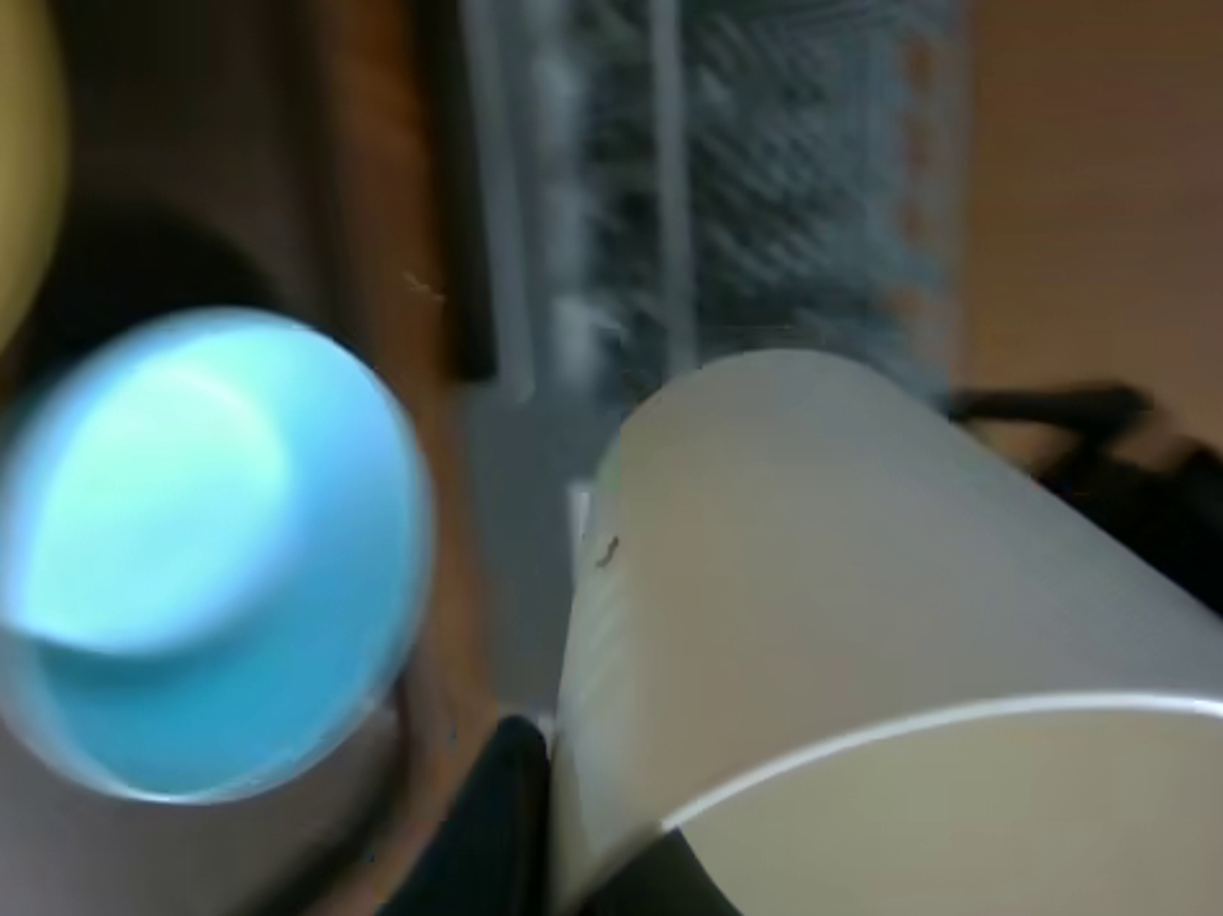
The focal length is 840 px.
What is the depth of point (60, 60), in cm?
19.9
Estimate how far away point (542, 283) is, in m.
0.293
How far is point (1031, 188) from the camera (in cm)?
74.4
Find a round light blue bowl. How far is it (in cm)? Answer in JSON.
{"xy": [206, 527], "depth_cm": 24.7}
